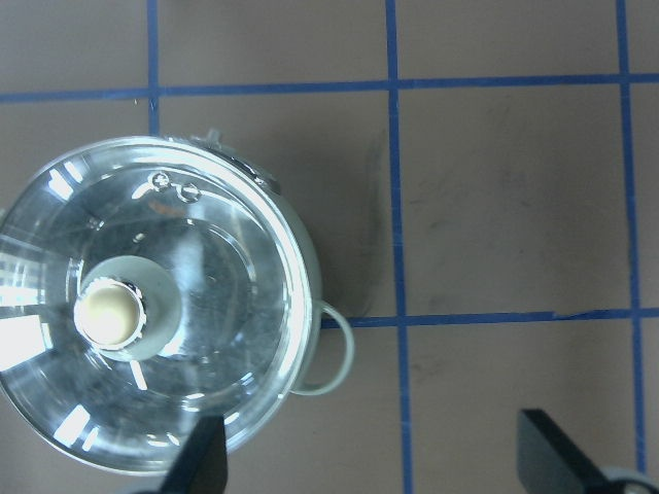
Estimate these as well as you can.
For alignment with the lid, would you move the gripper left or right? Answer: left
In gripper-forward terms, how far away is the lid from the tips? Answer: 14.6 cm
